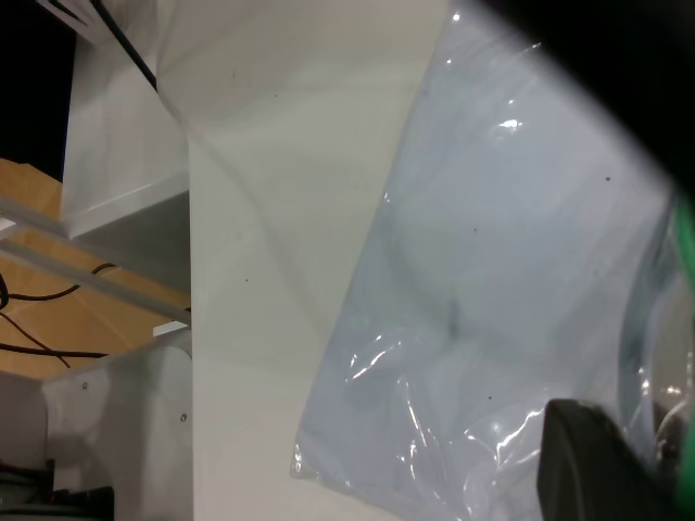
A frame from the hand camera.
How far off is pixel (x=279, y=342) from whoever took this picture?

33.2 cm

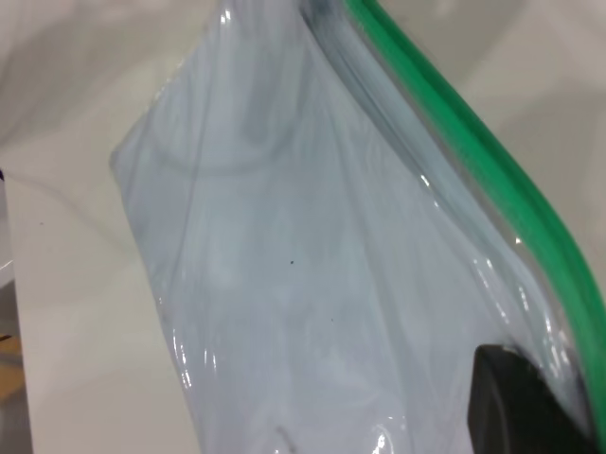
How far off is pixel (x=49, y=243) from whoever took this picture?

42.6 cm

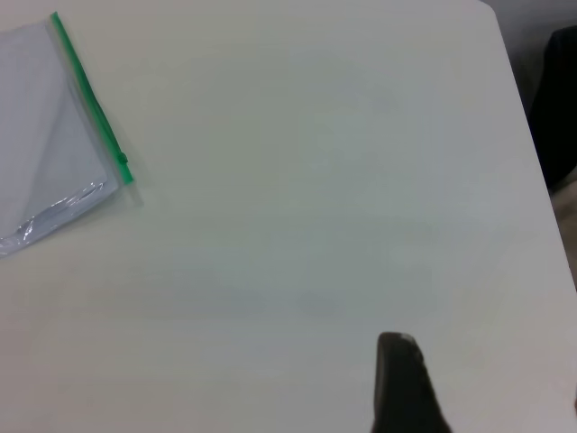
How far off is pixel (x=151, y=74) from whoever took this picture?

63.6 cm

